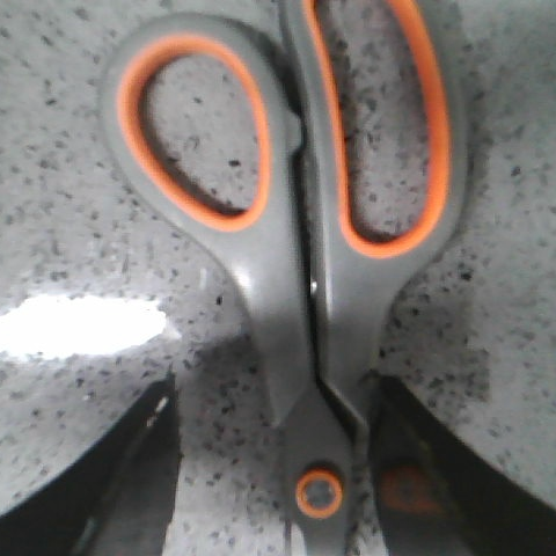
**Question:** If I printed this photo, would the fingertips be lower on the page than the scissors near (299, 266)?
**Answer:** Yes.

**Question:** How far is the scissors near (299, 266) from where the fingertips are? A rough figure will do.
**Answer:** 3 cm, roughly.

